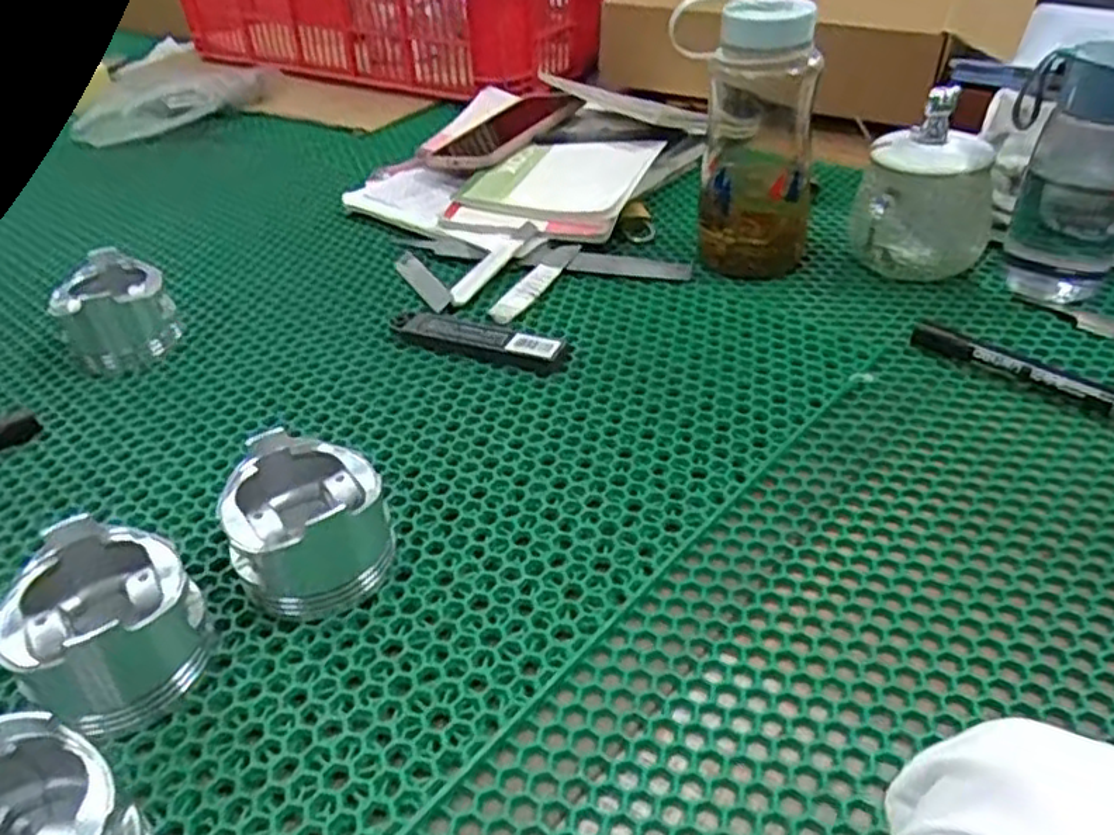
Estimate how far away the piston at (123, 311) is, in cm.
57.0
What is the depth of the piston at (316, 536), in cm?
39.0
